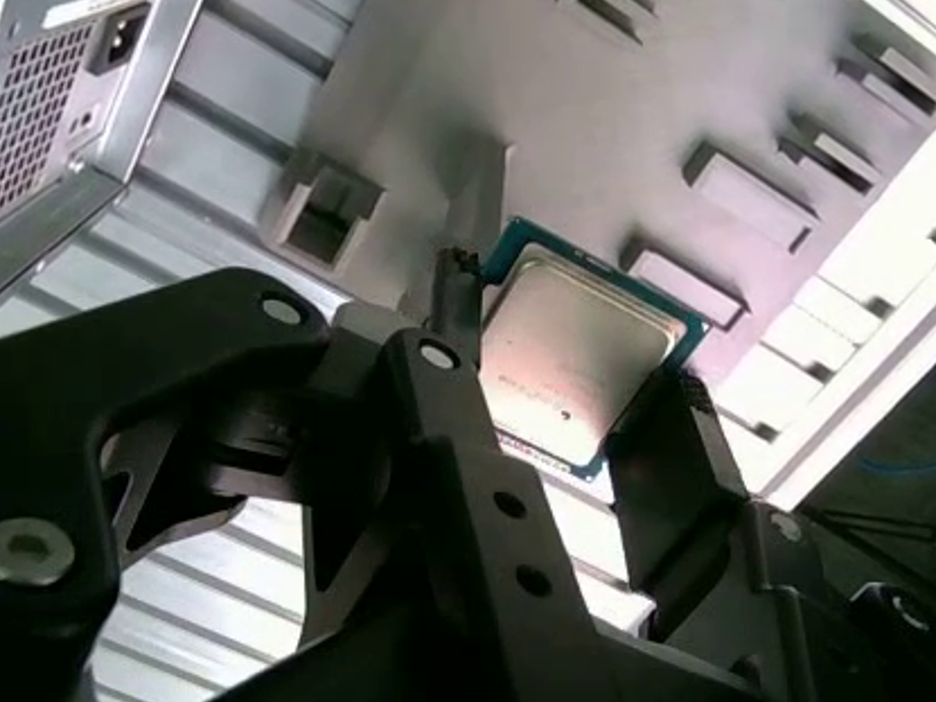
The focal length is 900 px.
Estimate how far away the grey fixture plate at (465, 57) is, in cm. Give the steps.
Real size ~ 21.6 cm
Opposite edges: (363, 10), (841, 241)
Size in pixels = sqrt((841 - 363)**2 + (241 - 10)**2) = 531 px
Depth = focal length * real size / size in pixels = 900 * 21.6 / 531 = 36.6 cm
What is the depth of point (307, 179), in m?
0.344
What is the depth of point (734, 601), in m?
0.108
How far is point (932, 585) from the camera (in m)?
1.463
